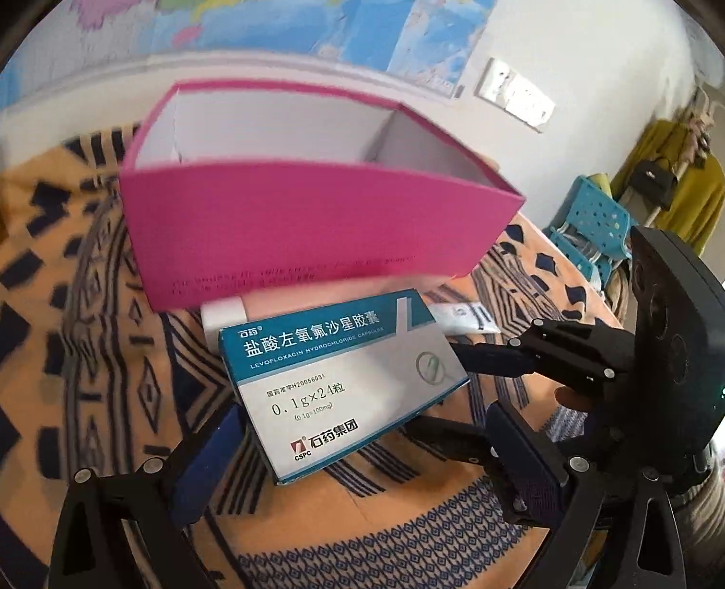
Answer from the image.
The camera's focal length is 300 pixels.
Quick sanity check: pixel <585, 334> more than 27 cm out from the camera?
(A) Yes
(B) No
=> (B) No
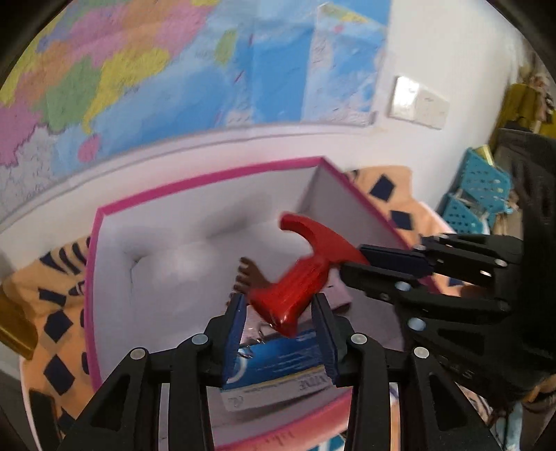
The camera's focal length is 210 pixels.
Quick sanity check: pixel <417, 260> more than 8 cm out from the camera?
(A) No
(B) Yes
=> (B) Yes
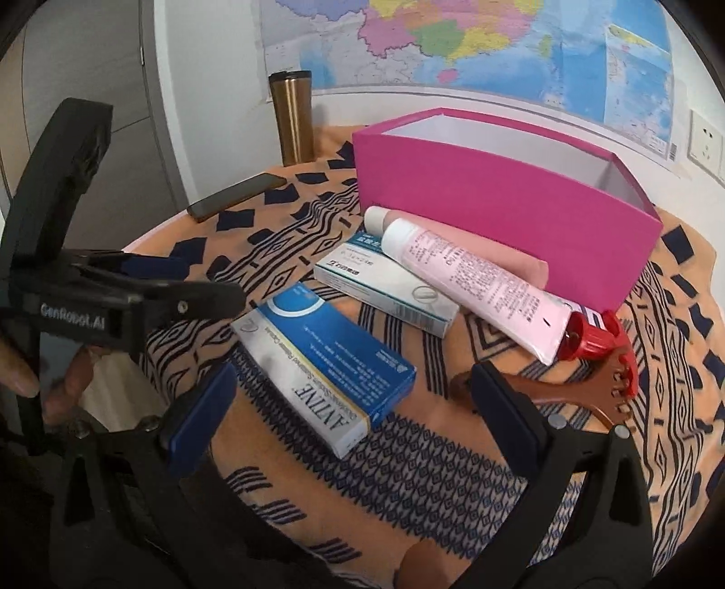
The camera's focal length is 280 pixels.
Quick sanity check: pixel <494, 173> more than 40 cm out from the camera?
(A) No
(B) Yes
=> (A) No
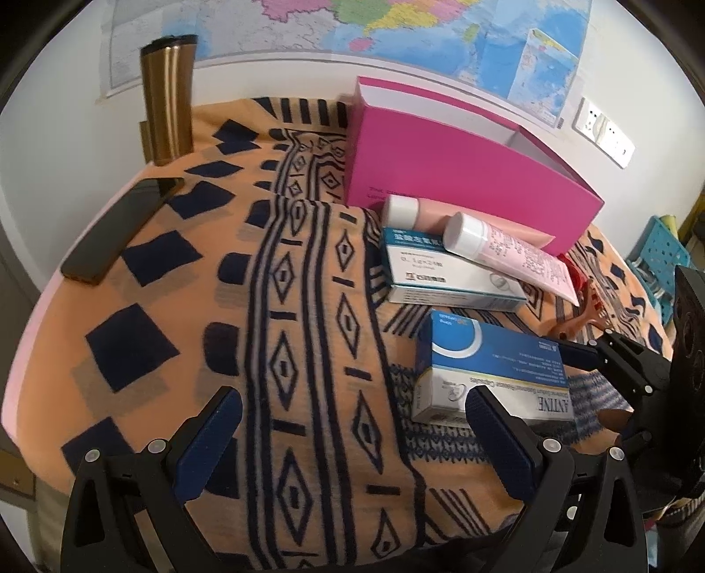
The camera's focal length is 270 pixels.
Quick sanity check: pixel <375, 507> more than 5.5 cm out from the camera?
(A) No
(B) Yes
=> (B) Yes
